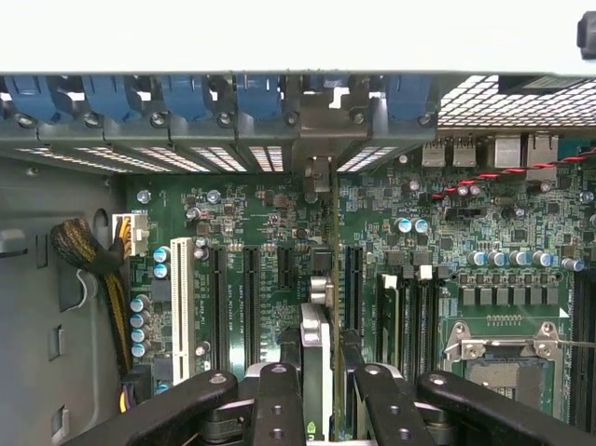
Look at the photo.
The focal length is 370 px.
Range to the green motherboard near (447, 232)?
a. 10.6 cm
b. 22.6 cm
b.
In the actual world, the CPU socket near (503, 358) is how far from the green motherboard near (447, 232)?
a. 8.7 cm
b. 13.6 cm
a.
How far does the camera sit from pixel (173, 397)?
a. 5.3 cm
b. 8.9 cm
b.
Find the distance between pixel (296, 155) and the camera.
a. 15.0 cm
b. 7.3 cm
a.
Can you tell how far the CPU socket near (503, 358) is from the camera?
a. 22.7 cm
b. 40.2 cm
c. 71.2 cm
a.
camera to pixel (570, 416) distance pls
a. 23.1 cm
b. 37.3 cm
a.
